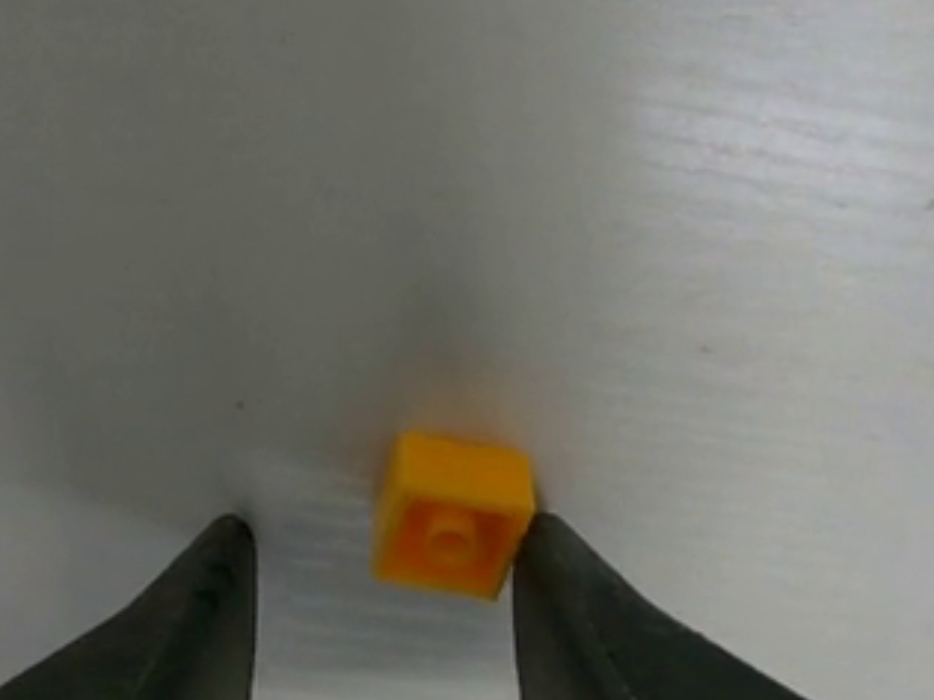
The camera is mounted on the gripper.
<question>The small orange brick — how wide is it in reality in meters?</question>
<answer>~0.018 m</answer>
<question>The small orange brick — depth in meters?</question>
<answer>~0.135 m</answer>
